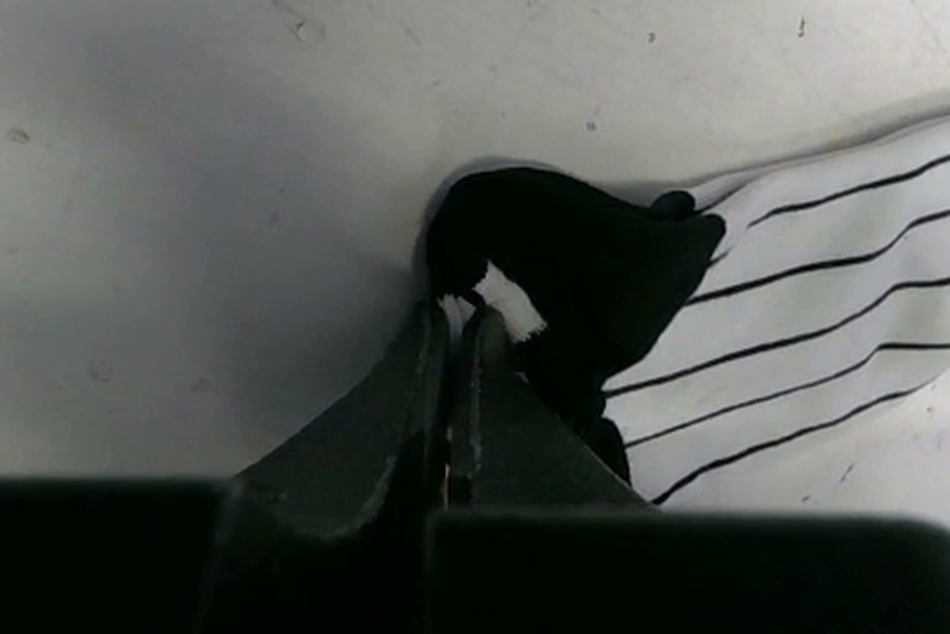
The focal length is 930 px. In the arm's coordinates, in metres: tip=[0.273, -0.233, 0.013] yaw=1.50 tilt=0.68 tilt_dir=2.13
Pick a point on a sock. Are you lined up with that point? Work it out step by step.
Sock: at (776, 302)
Spot straight below the gripper: (444, 307)
Offset right in the picture ~ 0.077 m
Offset up in the picture ~ -0.023 m
Picture right, in the arm's axes = (cos(yaw), sin(yaw)) = (cos(1.50), sin(1.50)) = (0.071, 0.997)
Picture up, in the arm's axes = (-sin(yaw), cos(yaw)) = (-0.997, 0.071)
Move = offset right * picture right + offset up * picture up = 0.077 * (0.071, 0.997) + (-0.023) * (-0.997, 0.071) = (0.028, 0.075) m
Goal = tip + move = (0.273, -0.233) + (0.028, 0.075) = (0.301, -0.158) m
Distance to move = sqrt(0.028**2 + 0.075**2) = 0.080 m
Lined up (within 0.02 m)? 0.080 >= 0.02, so no
